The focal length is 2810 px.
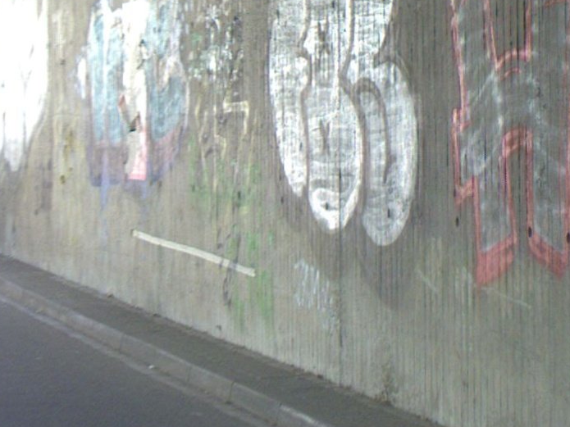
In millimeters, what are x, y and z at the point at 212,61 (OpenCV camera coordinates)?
(-442, -930, 17308)

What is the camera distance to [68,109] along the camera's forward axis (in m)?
22.7

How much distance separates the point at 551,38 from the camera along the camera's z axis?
1107cm

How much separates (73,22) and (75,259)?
74.6 inches

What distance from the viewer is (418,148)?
12928 millimetres

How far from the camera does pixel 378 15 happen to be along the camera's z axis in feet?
44.4

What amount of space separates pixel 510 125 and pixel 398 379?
2.08 meters

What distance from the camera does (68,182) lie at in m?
22.8

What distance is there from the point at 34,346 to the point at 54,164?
543 centimetres

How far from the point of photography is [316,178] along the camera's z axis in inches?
581

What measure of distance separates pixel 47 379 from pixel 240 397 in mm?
1854

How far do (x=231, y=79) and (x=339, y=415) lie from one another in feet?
12.5

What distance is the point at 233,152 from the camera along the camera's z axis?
16760 millimetres

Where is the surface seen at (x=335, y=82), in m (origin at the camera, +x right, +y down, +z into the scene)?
(0.26, -0.66, 14.32)

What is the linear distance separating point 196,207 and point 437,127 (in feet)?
17.6

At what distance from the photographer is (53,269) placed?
932 inches

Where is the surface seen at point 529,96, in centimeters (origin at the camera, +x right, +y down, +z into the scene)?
(98, -47, 1133)

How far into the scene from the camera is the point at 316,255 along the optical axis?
583 inches
